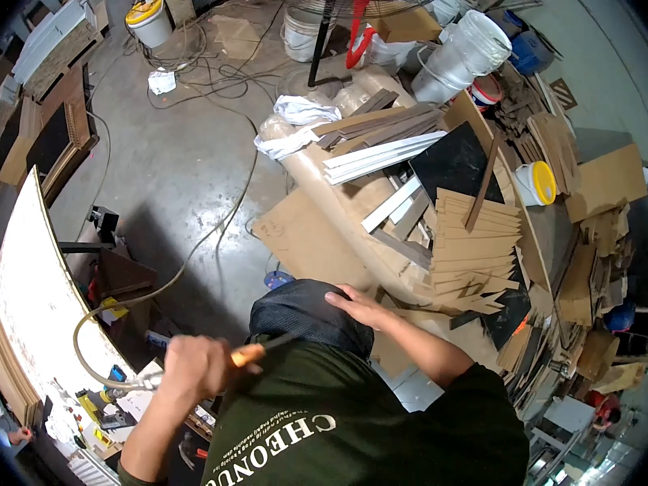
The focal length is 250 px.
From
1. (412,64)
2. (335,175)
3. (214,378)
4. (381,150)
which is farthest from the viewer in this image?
(412,64)

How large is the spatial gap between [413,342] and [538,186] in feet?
5.160

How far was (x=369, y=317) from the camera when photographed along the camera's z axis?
42.1 centimetres

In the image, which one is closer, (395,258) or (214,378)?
(214,378)

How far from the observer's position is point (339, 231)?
1.134 meters

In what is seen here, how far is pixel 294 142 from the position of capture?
974 millimetres

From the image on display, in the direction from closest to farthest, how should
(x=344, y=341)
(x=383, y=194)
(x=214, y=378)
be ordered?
(x=214, y=378)
(x=344, y=341)
(x=383, y=194)

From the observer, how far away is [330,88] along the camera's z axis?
1.253 m

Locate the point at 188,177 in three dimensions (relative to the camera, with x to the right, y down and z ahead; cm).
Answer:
(-77.4, -36.9, 123.4)

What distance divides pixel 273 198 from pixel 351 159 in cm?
57.1

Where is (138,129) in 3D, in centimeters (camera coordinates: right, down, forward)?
(-123.8, -74.3, 118.9)

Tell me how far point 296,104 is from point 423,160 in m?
0.543

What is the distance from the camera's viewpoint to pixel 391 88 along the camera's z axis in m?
1.108

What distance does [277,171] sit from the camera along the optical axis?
49.08 inches

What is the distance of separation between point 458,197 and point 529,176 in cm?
98.8

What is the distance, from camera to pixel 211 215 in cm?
122.0

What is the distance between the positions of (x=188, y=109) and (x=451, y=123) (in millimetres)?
1646

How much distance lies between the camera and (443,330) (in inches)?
41.40

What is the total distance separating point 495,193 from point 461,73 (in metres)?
0.709

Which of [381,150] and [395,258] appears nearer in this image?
[381,150]

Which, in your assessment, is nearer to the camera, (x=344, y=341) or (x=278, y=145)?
(x=344, y=341)

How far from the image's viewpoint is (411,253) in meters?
0.952

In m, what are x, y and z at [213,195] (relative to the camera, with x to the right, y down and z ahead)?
(-0.595, -0.253, 1.238)
